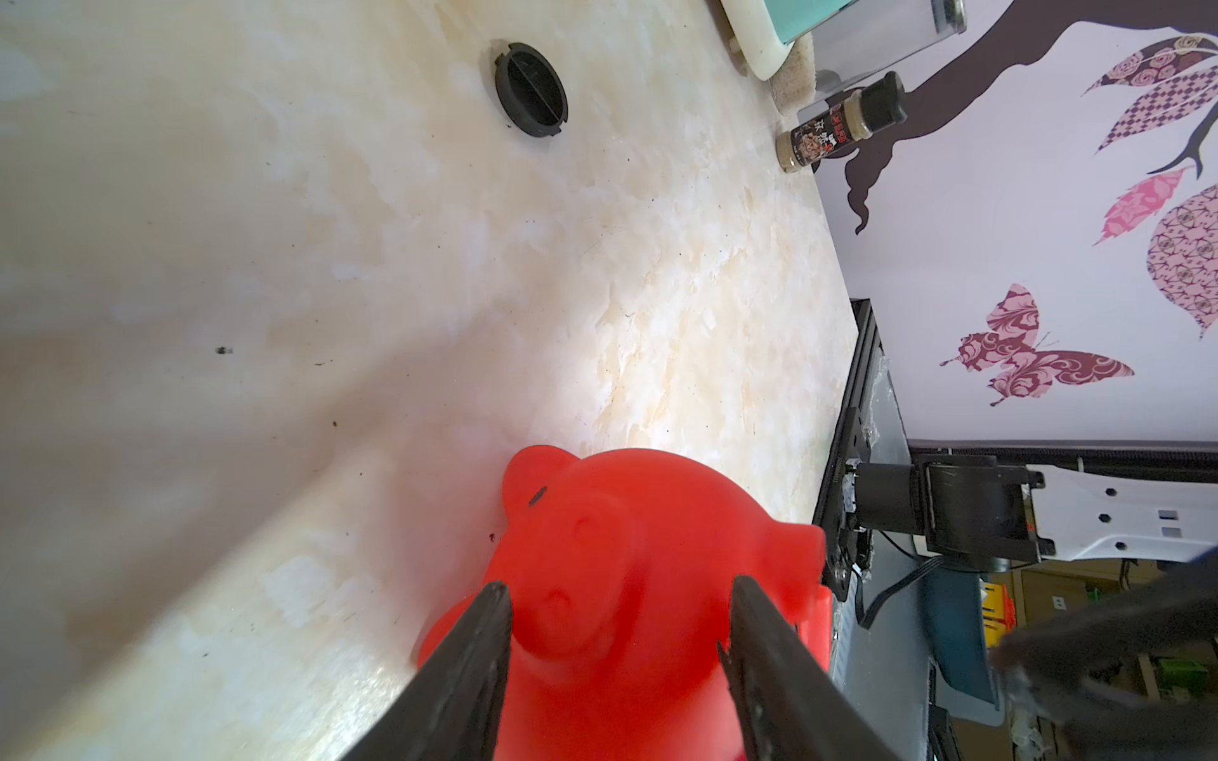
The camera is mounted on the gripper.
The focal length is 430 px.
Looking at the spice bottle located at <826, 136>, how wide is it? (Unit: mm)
39 millimetres
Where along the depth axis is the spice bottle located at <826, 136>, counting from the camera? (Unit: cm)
39.9 centimetres
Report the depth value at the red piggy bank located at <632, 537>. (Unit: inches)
4.1 inches
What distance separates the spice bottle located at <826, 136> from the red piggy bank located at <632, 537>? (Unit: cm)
42.9 centimetres
